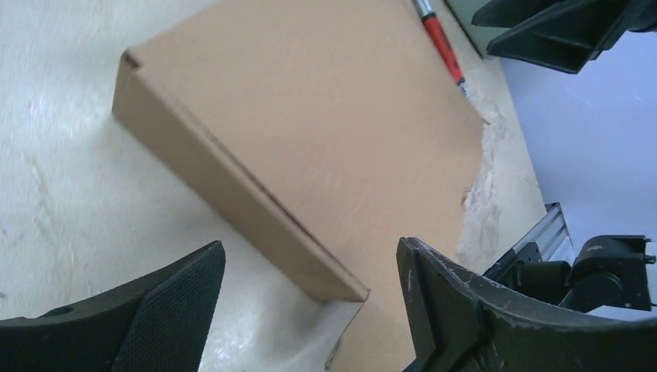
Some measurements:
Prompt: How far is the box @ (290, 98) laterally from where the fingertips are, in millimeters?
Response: left 18

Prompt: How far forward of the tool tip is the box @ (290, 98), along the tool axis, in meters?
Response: 0.095

